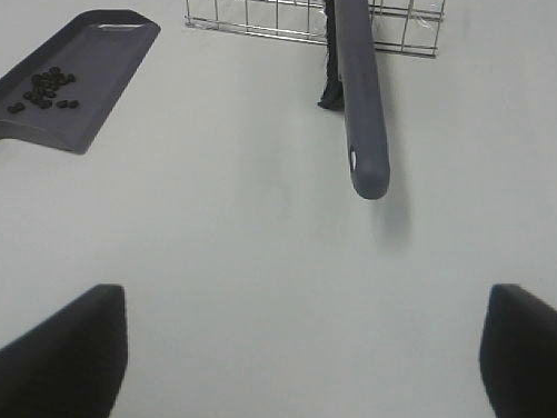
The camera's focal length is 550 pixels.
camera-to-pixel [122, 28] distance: 26.1 inches
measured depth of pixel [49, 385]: 3.5 inches
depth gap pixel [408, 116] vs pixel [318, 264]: 4.4 inches
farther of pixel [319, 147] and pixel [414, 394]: pixel [319, 147]
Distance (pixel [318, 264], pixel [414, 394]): 4.6 inches
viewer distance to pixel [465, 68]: 23.5 inches
